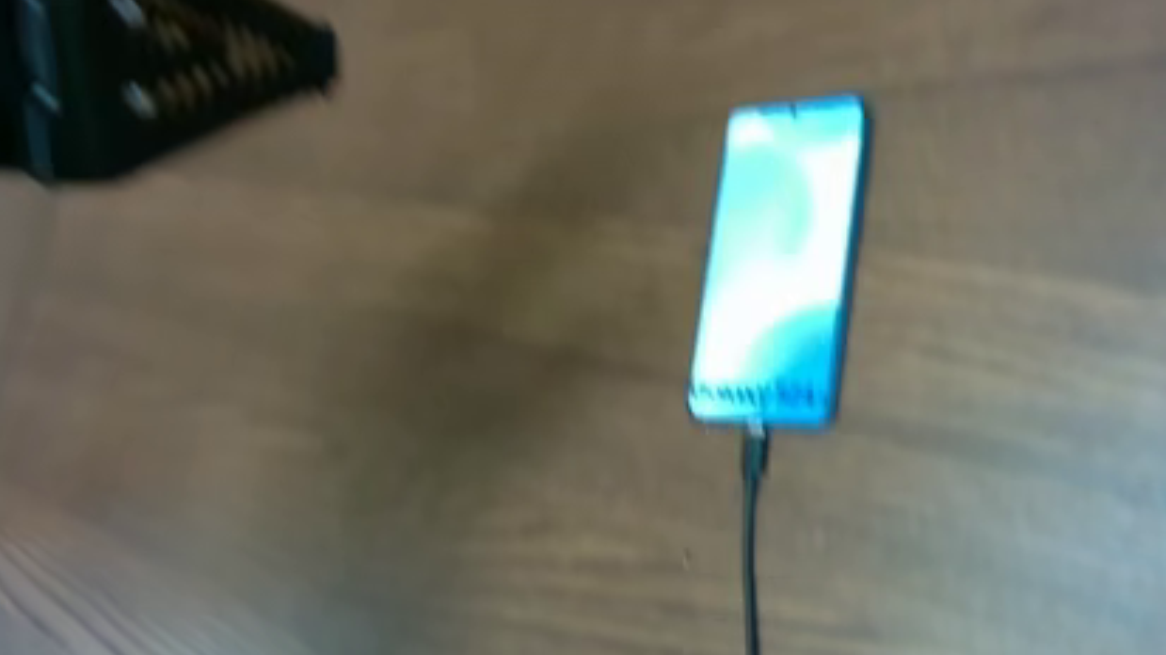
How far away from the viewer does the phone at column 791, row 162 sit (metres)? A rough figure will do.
0.44 metres
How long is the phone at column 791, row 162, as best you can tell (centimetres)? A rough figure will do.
16 centimetres
